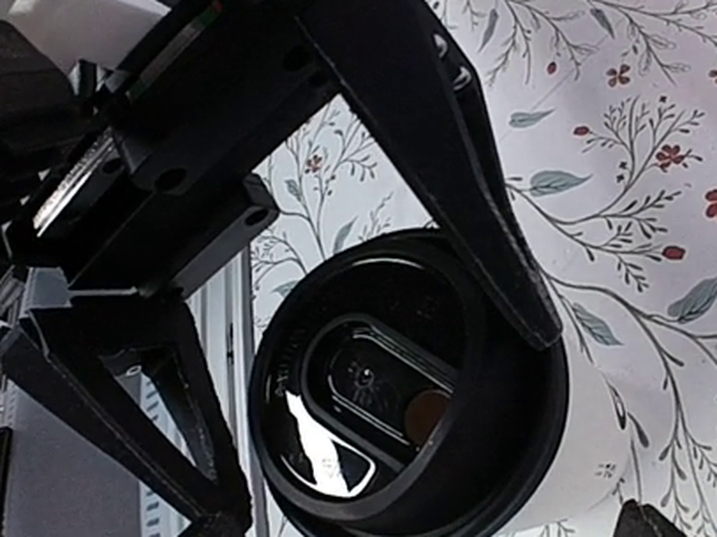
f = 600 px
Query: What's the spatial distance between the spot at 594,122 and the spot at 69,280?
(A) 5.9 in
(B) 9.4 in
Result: B
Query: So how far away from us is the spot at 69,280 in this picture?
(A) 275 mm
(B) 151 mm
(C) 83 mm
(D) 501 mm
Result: B
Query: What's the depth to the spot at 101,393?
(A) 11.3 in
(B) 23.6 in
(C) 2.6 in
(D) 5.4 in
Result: D
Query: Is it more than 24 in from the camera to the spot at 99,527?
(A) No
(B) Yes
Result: A
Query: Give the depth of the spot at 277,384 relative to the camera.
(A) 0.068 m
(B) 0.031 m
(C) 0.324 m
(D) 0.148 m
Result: D
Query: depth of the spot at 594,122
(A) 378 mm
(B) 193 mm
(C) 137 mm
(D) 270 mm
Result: D
